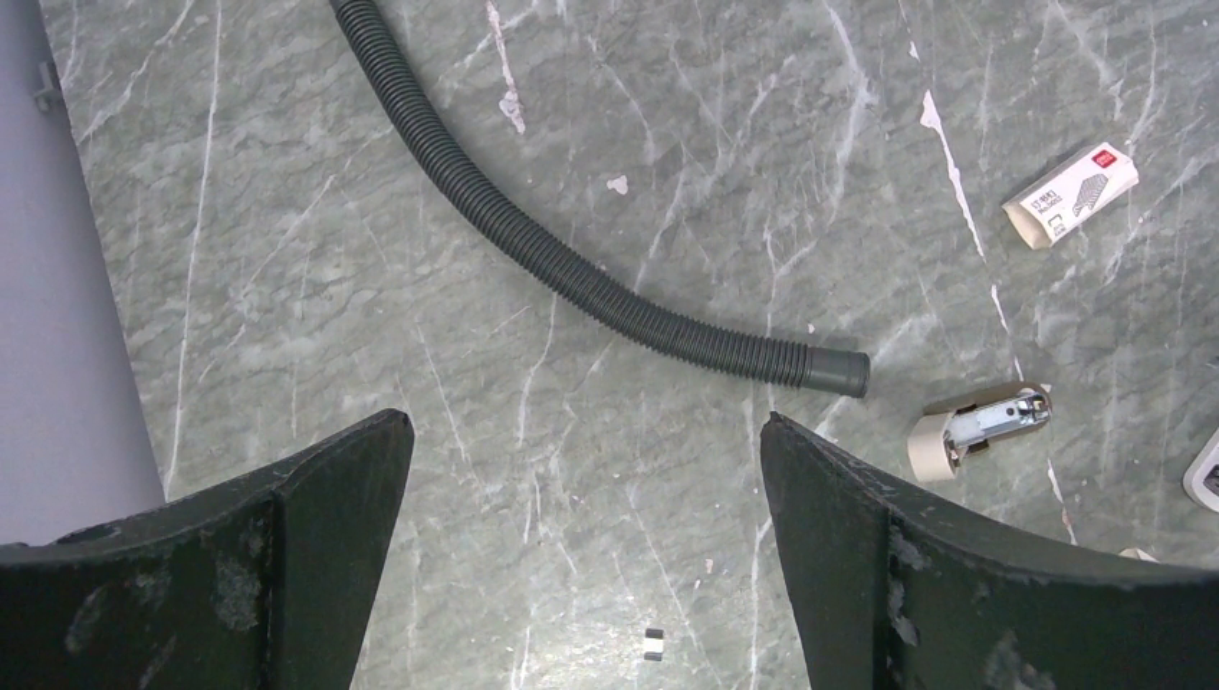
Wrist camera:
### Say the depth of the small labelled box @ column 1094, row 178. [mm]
315 millimetres.

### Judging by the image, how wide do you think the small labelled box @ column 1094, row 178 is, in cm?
3.0 centimetres.

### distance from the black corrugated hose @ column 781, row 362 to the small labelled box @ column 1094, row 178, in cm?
18.5 centimetres.

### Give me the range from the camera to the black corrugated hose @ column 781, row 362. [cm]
32.6 centimetres.

